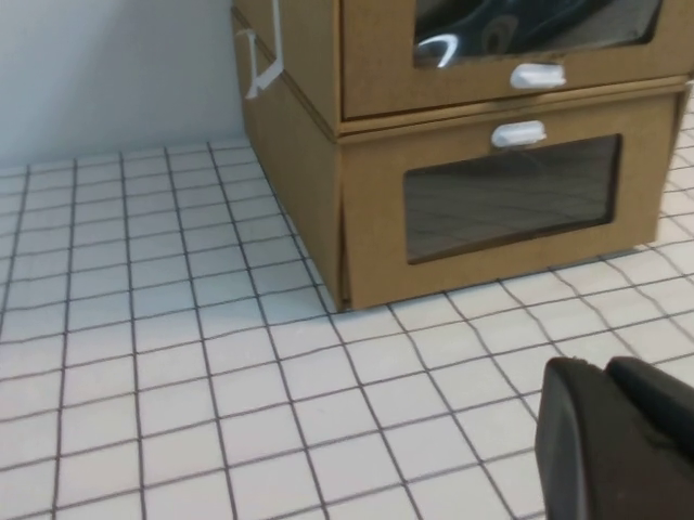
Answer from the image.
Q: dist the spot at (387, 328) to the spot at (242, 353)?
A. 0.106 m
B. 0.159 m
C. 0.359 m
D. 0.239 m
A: A. 0.106 m
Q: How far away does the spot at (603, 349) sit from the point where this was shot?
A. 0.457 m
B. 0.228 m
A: A. 0.457 m
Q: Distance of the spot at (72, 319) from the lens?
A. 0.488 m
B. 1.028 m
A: A. 0.488 m
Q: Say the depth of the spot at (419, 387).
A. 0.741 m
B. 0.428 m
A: B. 0.428 m
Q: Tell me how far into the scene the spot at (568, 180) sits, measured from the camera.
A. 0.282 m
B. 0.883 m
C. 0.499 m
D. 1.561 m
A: C. 0.499 m
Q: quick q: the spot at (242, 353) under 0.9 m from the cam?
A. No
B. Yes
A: B. Yes
